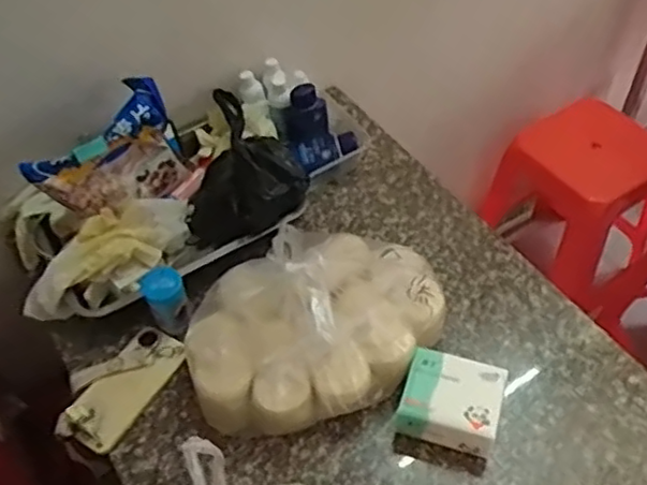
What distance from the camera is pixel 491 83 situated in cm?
151.2

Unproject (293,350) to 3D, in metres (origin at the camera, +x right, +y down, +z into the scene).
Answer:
(-0.035, 0.125, 0.800)

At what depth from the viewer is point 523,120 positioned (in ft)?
5.484

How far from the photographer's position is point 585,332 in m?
0.884

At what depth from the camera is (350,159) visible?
1072mm

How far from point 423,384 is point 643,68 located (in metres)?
1.267

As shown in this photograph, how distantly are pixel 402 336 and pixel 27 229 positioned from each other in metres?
0.624

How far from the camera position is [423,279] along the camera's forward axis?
0.846m

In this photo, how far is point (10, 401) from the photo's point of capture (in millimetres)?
1127

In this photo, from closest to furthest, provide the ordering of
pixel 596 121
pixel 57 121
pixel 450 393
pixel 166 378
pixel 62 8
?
1. pixel 62 8
2. pixel 450 393
3. pixel 166 378
4. pixel 57 121
5. pixel 596 121

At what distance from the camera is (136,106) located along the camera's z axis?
3.036ft

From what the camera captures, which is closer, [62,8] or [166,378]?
[62,8]

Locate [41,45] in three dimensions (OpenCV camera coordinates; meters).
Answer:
(-0.308, -0.215, 0.761)

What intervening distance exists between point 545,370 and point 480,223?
249 mm

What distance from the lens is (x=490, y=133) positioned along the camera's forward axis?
166.7 centimetres

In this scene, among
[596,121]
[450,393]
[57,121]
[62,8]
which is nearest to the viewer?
[62,8]

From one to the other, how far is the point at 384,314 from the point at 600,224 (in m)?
0.893

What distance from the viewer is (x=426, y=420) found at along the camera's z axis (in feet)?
2.506

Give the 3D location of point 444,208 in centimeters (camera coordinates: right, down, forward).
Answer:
(18.1, -5.0, 103.0)

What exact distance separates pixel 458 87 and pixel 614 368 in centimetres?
78.1

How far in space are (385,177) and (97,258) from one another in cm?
44.6

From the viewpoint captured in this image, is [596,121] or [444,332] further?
[596,121]

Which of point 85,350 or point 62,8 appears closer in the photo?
point 62,8
